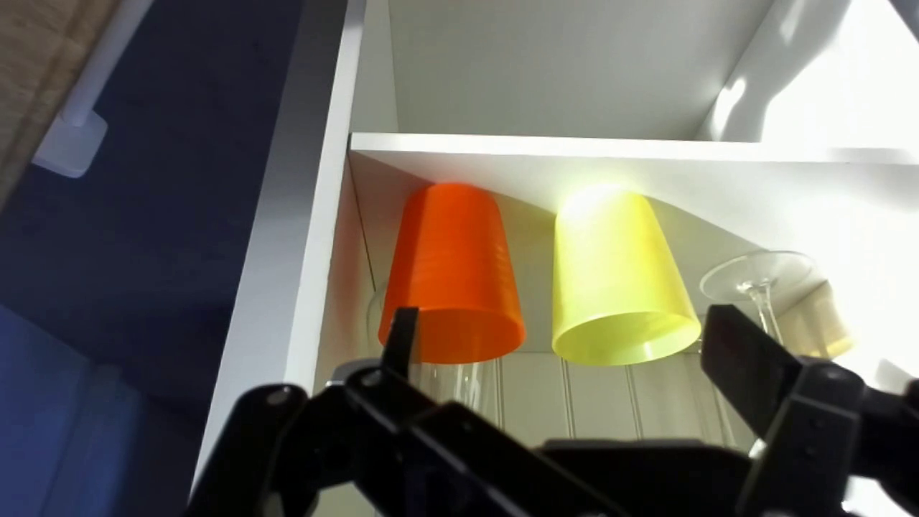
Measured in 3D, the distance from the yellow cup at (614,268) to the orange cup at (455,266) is 8.1 centimeters.
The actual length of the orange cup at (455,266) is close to 10.0 centimeters.
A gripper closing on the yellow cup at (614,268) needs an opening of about 6.7 centimeters.
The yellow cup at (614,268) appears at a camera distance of 26.7 centimeters.
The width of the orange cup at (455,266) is 6.3 centimeters.
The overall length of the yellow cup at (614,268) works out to 9.9 centimeters.
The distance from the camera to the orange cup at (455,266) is 25.7 centimeters.
